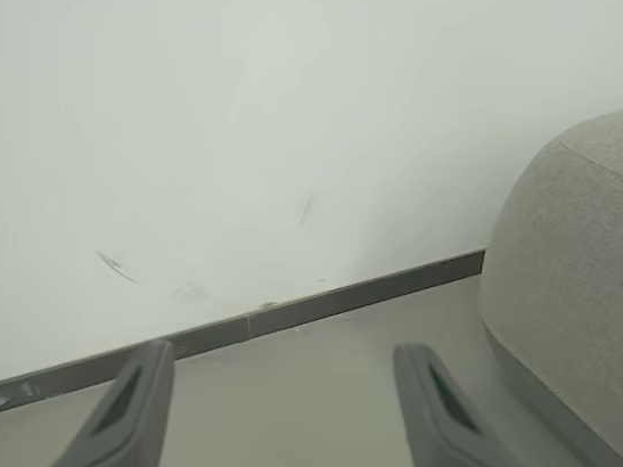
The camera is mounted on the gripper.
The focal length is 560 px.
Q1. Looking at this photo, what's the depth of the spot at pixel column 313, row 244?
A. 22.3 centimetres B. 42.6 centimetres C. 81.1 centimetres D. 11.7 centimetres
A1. C

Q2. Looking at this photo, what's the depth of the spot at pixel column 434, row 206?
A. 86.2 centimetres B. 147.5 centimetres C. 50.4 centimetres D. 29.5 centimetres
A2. A

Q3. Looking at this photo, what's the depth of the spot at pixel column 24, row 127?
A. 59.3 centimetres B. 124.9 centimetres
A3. A

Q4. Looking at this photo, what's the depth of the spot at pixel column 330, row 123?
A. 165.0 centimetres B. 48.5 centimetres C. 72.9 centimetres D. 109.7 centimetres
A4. C

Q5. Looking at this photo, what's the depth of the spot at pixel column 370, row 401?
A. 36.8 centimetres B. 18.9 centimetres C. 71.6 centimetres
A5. C

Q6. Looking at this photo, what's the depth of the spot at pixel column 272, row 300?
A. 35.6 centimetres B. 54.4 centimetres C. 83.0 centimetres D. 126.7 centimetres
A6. C

